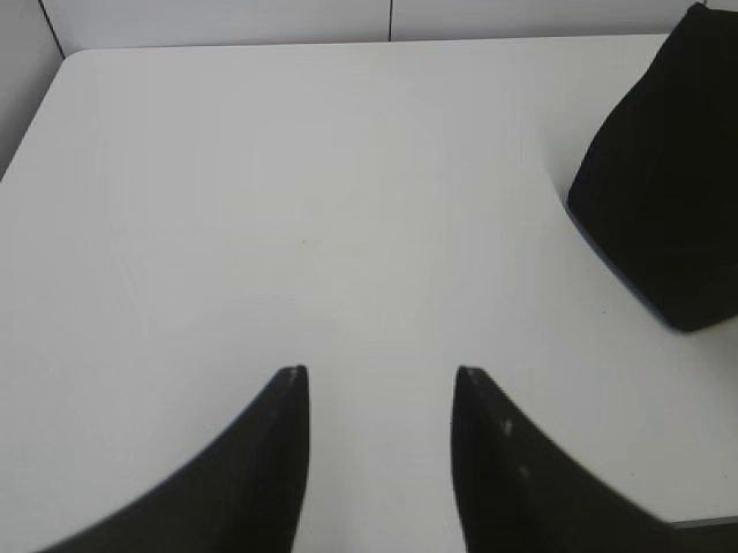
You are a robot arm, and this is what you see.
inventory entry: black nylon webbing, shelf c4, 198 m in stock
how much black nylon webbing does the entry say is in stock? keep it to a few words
198 m

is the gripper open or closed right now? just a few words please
it's open

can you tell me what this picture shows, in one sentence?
a dark two-fingered gripper is over a mostly bare white surface, with a black fabric-looking item partly in view at the upper right.

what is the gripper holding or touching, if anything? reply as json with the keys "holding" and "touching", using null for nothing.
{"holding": null, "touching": null}

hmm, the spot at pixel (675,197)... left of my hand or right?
Right.

